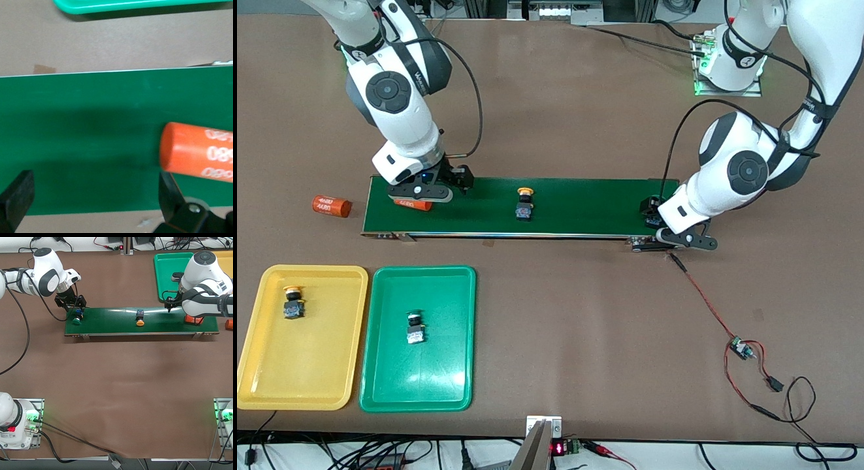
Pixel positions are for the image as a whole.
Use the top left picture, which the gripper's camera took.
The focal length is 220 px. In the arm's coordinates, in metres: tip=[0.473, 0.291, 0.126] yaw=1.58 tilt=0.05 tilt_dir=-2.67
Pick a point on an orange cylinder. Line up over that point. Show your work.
Orange cylinder: pixel (212, 154)
Where the gripper would land: (103, 151)
Error right in the image ~ 0.097 m
Error up in the image ~ 0.007 m
Image right, in the arm's axes = (cos(yaw), sin(yaw)) = (cos(1.58), sin(1.58)) = (-0.009, 1.000)
Image up, in the arm's axes = (-sin(yaw), cos(yaw)) = (-1.000, -0.009)
Move = error right * image right + error up * image up = 0.097 * (-0.009, 1.000) + 0.007 * (-1.000, -0.009) = (-0.008, 0.097) m
Goal = tip + move = (0.473, 0.291) + (-0.008, 0.097) = (0.465, 0.388) m
Distance to move = sqrt((-0.008)**2 + 0.097**2) = 0.097 m
Lined up before the move (within 0.02 m)? 0.097 >= 0.02, so no
